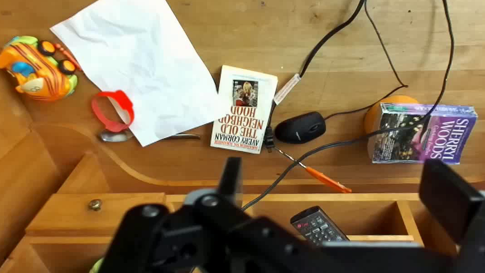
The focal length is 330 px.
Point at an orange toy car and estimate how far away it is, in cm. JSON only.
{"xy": [39, 69], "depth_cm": 58.6}
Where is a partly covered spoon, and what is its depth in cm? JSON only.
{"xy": [116, 136], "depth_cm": 71.1}
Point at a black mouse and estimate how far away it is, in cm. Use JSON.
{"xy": [300, 128], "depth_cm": 66.3}
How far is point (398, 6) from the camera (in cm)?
54.4
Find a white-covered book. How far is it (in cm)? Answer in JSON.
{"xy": [244, 105], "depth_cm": 64.9}
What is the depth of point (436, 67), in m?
0.606
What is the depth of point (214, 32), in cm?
58.2
